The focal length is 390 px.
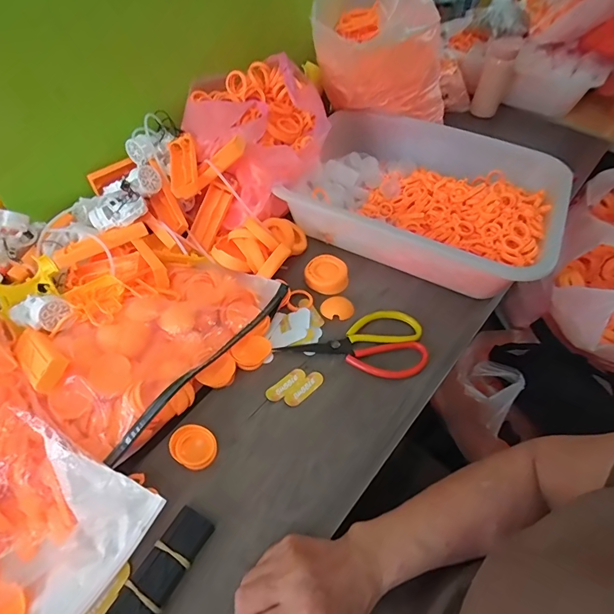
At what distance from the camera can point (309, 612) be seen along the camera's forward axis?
0.260 meters

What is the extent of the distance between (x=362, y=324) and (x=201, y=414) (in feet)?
0.693

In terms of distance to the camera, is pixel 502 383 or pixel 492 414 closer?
pixel 492 414

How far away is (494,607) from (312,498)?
0.166 metres

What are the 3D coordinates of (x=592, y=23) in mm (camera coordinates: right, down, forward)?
(542, -539, 738)

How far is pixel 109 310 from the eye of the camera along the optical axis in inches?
15.67

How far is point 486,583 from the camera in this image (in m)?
0.247

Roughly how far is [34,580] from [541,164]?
2.512 ft

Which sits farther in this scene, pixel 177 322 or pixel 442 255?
pixel 442 255

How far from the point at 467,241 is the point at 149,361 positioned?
16.00 inches

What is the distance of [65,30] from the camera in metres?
0.794

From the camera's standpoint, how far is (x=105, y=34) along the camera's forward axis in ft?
2.625

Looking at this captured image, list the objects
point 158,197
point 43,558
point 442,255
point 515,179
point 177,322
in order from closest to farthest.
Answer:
point 43,558 < point 177,322 < point 442,255 < point 158,197 < point 515,179

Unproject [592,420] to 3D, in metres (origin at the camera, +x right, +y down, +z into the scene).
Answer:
(0.449, 0.178, 0.610)

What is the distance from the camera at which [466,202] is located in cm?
54.3

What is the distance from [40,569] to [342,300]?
38.3 cm

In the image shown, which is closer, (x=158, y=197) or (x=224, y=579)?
(x=224, y=579)

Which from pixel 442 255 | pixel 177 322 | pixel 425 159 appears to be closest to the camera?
pixel 177 322

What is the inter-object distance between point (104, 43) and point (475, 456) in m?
1.053

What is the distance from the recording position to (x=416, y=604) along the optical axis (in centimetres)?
31.4

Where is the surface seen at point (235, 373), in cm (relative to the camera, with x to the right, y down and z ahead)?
(-8.0, 7.4, 43.6)

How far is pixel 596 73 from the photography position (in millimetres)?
800

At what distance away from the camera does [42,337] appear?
15.52 inches
